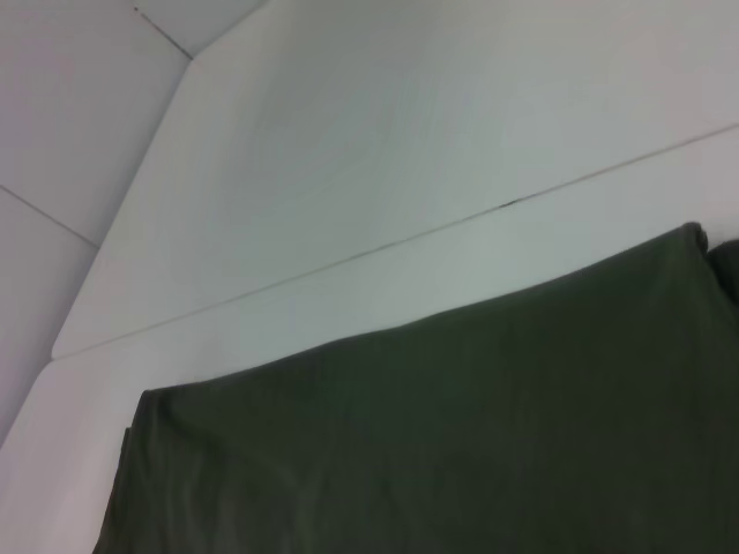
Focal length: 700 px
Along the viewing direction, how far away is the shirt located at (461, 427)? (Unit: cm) Around 38.7 cm.
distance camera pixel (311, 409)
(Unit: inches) About 19.1 in from the camera.
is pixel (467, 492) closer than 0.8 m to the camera Yep.
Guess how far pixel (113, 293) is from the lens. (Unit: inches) Roughly 35.0 in.
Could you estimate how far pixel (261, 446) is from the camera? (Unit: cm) Pixel (261, 446) sits about 50.1 cm away.
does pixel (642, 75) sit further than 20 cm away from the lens Yep.
